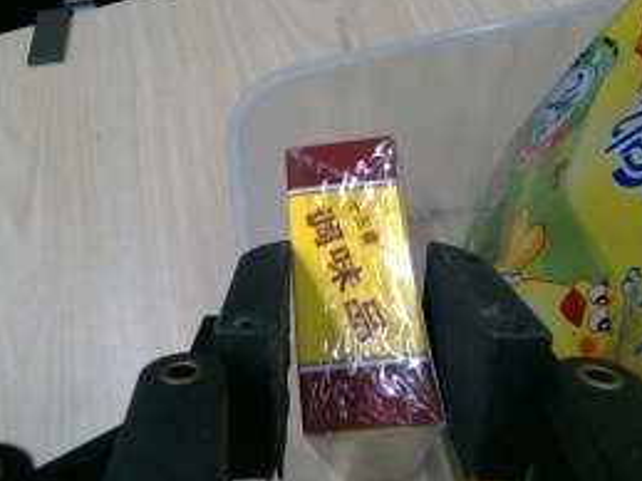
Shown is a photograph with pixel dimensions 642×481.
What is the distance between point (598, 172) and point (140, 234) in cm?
20.2

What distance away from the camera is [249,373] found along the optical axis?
2.77 inches

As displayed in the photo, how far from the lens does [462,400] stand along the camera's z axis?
0.08m

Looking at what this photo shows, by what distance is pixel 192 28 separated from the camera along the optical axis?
0.32 m

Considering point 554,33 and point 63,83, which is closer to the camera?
point 554,33

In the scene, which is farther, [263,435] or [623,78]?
[623,78]

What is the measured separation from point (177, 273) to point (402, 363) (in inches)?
7.11

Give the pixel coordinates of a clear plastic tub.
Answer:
(268,115)

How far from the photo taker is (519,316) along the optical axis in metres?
0.07

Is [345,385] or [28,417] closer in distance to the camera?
[345,385]

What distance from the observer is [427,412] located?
0.256 ft

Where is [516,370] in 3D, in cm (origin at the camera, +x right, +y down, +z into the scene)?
(2.5, 1.7, 6.9)

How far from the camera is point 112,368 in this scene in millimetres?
226

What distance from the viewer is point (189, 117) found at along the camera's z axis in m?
0.29

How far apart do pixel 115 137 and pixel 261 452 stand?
0.814 feet

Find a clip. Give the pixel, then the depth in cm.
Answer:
[53,33], 32.2 cm

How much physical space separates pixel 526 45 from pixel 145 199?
0.18 metres

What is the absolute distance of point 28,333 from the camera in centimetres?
23.6

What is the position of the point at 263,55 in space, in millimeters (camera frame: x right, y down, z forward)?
(-32, -104, 302)
